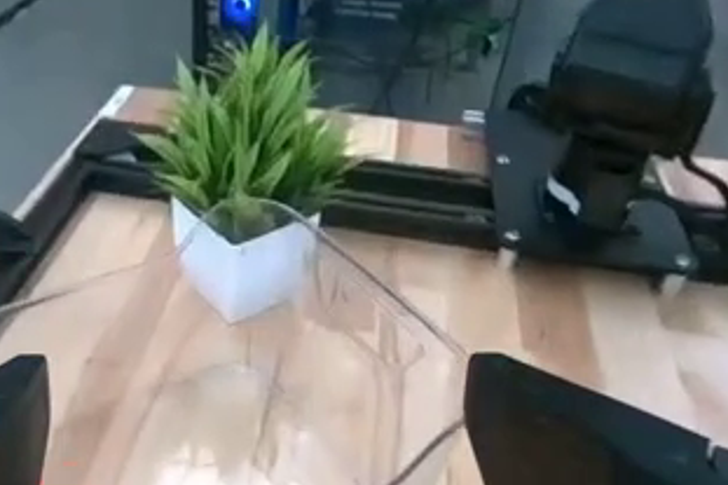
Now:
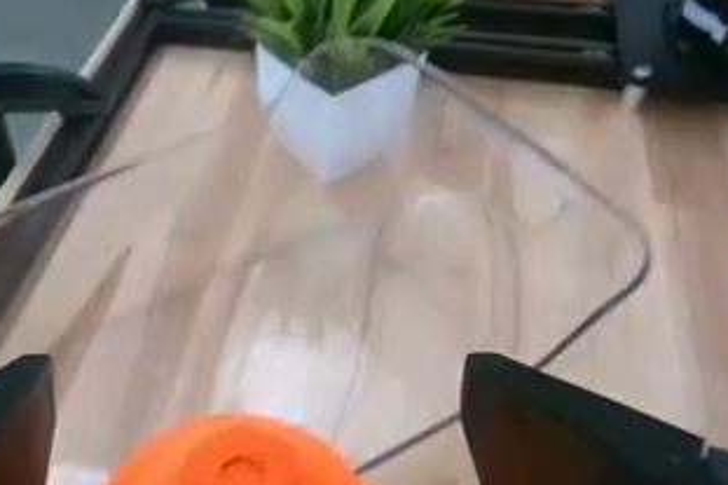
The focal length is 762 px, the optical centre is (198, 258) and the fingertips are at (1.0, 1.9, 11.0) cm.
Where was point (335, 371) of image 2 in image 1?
out of view
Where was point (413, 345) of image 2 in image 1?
[301, 471]
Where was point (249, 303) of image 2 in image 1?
[153, 427]
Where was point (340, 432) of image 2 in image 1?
out of view
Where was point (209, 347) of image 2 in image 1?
[113, 466]
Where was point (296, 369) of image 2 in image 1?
out of view
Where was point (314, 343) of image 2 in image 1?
[210, 465]
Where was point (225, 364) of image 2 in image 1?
[126, 481]
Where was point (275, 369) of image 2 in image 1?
out of view
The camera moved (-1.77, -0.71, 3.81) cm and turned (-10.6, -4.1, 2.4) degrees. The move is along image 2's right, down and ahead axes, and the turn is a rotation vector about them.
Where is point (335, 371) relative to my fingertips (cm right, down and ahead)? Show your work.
Same point in image 1: out of view, so can't triangulate
Estimated depth ~ 34.8 cm
Right of the camera = (x - centre x) * depth / focal length = (335 - 198) * 34.8 / 762 = 6.3 cm
Down from the camera = (y - centre y) * depth / focal length = (371 - 258) * 34.8 / 762 = 5.2 cm
Offset = (right, down, depth) - fingertips = (6.3, 5.2, 34.8) - (1.0, 1.9, 11.0) = (5.3, 3.3, 23.8) cm
Between the fingers? no
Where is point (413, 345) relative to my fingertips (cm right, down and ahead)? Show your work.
Same point in image 1: (301, 471)
Lens distortion: small
Without the rotation = (301, 471) rotated by (10.6, 4.1, -2.4) degrees = (359, 321)
Parallax in x = 359 - 413 = -54 px
Pixels from centre = 359 - 198 = 161 px
Depth = (focal length * move right - pixels from centre * move ahead) / parallax = (762 * (-1.77) - 161 * 3.81) / (-54) = (-1348.74 - 613.41) / (-54) = -1962.15 / (-54) = 36.3 cm
Right of the camera = (x - centre x) * depth / focal length = (413 - 198) * 36.3 / 762 = 10.2 cm
Down from the camera = (y - centre y) * depth / focal length = (345 - 258) * 36.3 / 762 = 4.1 cm
Offset = (right, down, depth) - fingertips = (10.2, 4.1, 36.3) - (1.0, 1.9, 11.0) = (9.2, 2.2, 25.3) cm
Between the fingers? no
